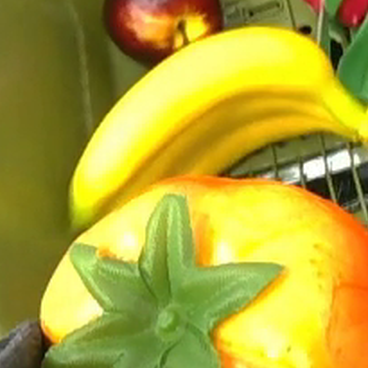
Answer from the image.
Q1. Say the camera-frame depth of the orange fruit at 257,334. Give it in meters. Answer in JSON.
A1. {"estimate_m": 0.106}

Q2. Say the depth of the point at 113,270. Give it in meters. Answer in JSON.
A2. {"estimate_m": 0.122}

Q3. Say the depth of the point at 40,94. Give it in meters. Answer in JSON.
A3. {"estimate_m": 0.405}

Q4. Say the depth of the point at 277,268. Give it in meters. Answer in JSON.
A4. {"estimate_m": 0.111}

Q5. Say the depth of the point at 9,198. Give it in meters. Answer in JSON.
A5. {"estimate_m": 0.344}

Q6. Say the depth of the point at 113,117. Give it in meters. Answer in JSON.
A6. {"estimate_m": 0.363}

